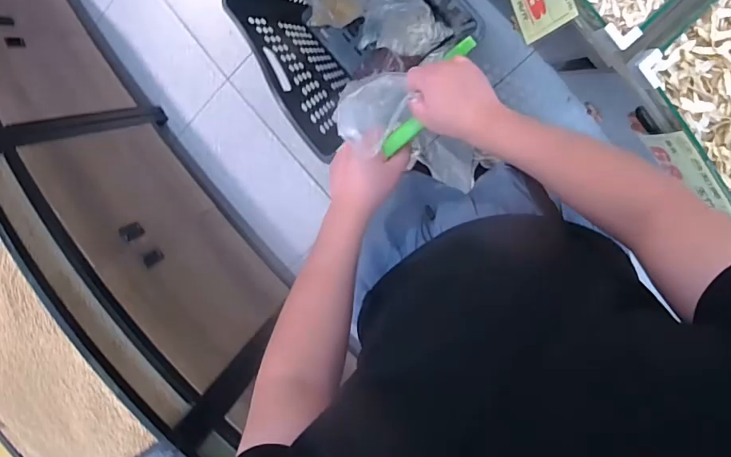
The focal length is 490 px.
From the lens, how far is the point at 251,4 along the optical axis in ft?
3.324

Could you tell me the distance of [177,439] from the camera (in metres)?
0.825

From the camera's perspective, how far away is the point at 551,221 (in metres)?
0.519

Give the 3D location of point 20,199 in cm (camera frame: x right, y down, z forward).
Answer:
(-74.3, -2.9, 86.9)

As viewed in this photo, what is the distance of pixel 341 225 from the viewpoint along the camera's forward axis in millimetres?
554

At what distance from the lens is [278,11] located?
1.158 meters

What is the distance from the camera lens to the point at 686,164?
24.14 inches

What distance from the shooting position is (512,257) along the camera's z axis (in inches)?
20.34

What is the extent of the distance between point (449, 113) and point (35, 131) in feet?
3.440

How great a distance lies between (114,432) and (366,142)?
0.808 meters

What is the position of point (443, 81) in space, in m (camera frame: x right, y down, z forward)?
(0.094, -0.177, 0.571)

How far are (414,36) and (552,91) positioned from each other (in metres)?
0.453

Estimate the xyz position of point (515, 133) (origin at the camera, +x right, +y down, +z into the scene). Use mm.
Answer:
(162, -101, 509)

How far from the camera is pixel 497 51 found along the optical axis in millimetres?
1309

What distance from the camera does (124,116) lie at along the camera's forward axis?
1358 mm
